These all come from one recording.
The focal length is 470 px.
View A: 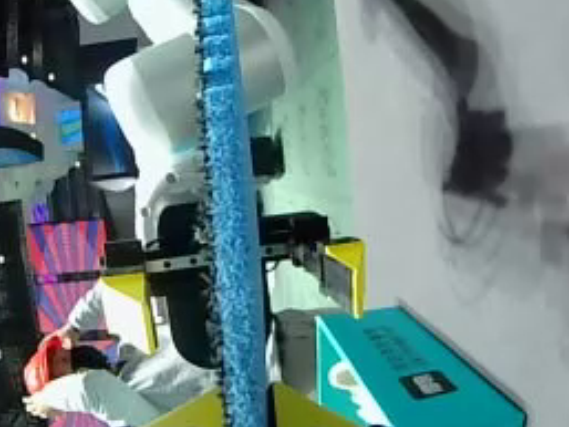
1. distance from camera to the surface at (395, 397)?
Around 0.480 m
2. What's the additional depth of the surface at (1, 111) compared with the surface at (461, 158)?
Around 4.635 m
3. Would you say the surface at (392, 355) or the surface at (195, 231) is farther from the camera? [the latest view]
The surface at (392, 355)
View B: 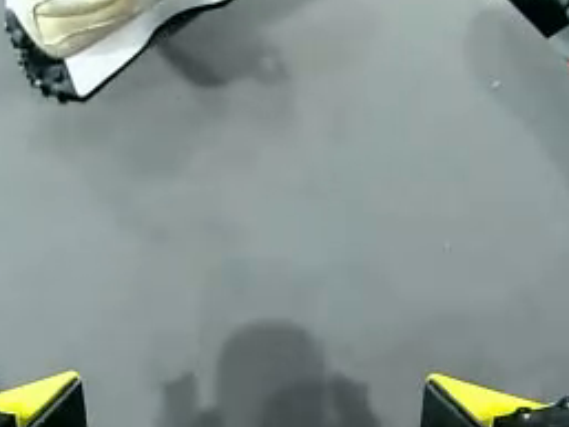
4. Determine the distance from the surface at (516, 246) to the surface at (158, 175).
Around 0.276 m
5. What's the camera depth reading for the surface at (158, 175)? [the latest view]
Around 0.324 m
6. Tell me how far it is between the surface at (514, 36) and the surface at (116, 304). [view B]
Around 0.447 m
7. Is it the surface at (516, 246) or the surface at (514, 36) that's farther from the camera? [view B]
The surface at (514, 36)
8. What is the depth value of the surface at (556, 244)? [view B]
Around 0.338 m
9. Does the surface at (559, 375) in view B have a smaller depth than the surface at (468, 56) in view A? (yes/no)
Yes
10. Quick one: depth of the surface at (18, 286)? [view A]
Around 5.845 m
